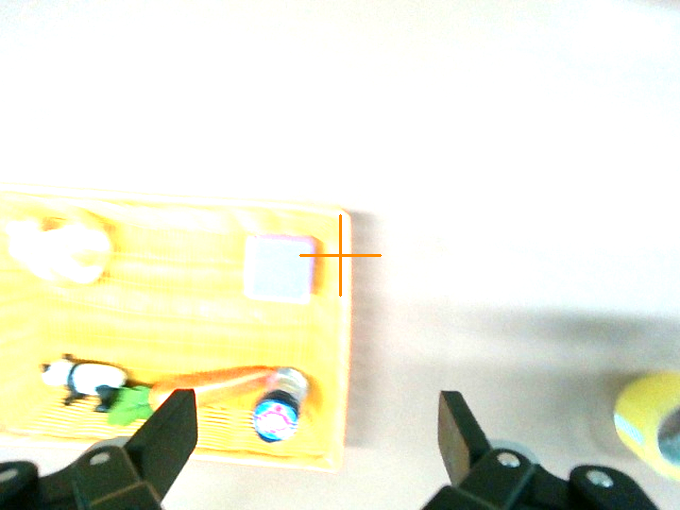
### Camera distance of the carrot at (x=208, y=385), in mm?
472

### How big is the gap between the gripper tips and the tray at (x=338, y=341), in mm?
263

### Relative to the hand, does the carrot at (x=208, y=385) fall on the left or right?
left

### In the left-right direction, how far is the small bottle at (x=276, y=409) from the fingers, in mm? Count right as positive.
-57

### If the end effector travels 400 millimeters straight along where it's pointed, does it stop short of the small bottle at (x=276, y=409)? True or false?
false

